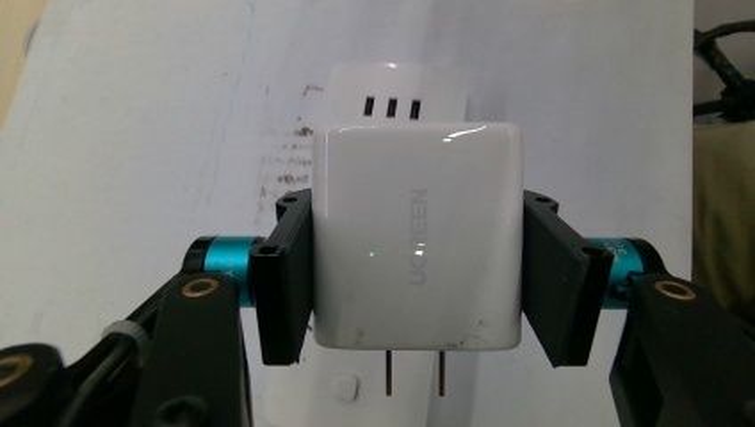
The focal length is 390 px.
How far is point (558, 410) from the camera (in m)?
0.202
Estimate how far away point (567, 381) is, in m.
0.205
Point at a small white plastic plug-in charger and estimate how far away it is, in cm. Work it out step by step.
Location: (417, 177)
Opposite edges: (314, 207), (522, 207)
Span in pixels = 522 − 314 = 208 px
True span ≈ 4.9 cm
Distance = focal length × true span ÷ span in pixels = 390 × 4.9 ÷ 208 = 9.2 cm
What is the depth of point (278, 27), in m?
0.302
